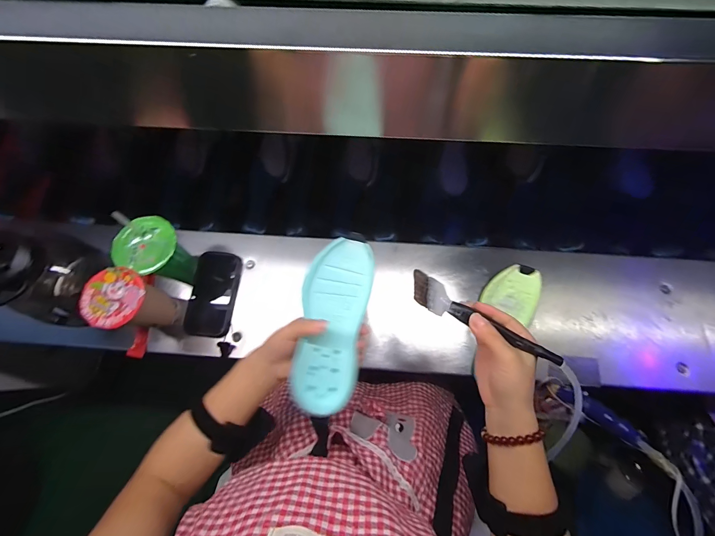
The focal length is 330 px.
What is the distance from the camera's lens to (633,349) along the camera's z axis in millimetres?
587

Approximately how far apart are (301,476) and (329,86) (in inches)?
21.44

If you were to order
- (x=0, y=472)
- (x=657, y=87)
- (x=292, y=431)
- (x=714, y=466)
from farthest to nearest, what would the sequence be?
(x=0, y=472)
(x=714, y=466)
(x=657, y=87)
(x=292, y=431)

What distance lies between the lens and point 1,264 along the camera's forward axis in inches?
17.21

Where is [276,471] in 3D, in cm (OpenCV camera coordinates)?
(-8.2, 20.5, 33.4)

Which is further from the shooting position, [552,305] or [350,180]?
[350,180]

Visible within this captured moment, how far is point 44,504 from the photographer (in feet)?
3.167

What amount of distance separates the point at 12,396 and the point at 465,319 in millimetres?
1422

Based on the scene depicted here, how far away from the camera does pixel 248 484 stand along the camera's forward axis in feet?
1.059

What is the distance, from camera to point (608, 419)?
44.8 cm

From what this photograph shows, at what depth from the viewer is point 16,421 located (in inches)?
43.47

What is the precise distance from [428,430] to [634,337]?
409 millimetres

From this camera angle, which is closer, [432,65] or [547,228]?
[432,65]

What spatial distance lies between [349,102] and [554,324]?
0.528 m

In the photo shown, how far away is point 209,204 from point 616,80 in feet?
2.756

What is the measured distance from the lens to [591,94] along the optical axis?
0.593 meters

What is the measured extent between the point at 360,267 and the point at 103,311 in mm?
388

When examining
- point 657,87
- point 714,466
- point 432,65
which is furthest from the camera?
point 714,466

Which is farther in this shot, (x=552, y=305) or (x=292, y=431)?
(x=552, y=305)

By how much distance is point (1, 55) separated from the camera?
582 mm

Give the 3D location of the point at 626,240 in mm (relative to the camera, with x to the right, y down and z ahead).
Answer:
(559, -57, 689)

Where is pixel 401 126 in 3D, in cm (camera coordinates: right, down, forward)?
(6.5, -21.1, 49.7)

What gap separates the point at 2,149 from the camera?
2.544 ft
